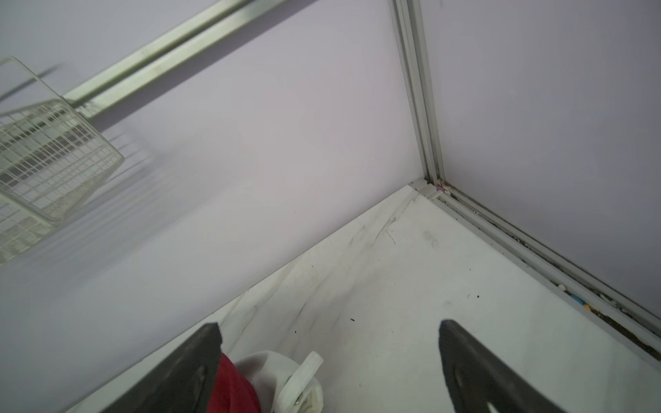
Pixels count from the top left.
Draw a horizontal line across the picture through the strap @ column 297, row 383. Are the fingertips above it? Yes.
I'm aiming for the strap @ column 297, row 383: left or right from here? For the strap @ column 297, row 383, it's left.
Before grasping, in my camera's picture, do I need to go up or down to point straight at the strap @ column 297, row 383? Needs to go down.
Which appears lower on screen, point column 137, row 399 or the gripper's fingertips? In the shot, point column 137, row 399 appears lower than the gripper's fingertips.
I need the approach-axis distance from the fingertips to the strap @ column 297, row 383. Looks like 2.1 in.
